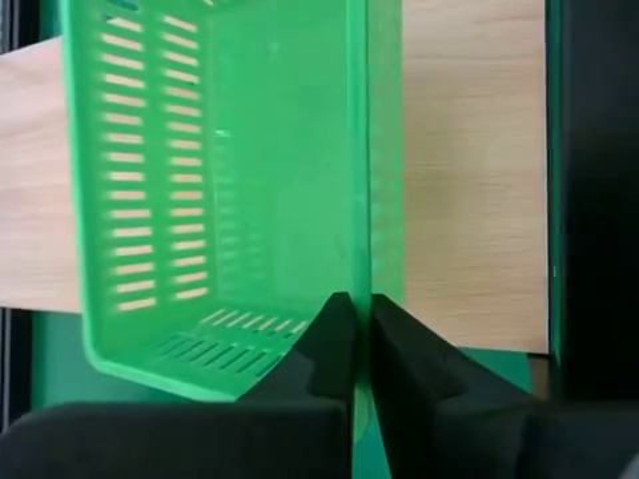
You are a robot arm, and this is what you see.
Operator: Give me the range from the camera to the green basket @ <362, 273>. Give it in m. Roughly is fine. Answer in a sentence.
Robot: Along the camera's viewing axis, the green basket @ <362, 273> is 0.10 m out.
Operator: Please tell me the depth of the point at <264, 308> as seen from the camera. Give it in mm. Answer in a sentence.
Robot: The point at <264, 308> is at a depth of 188 mm.
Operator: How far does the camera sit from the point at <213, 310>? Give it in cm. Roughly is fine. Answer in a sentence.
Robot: The point at <213, 310> sits 20 cm from the camera.
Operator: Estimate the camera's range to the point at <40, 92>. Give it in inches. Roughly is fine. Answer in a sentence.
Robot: In camera coordinates, the point at <40, 92> has a depth of 12 in.
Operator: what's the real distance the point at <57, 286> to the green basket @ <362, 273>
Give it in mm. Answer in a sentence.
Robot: Measured point to point, the point at <57, 286> and the green basket @ <362, 273> are 274 mm apart.
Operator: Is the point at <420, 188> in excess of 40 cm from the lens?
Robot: nope
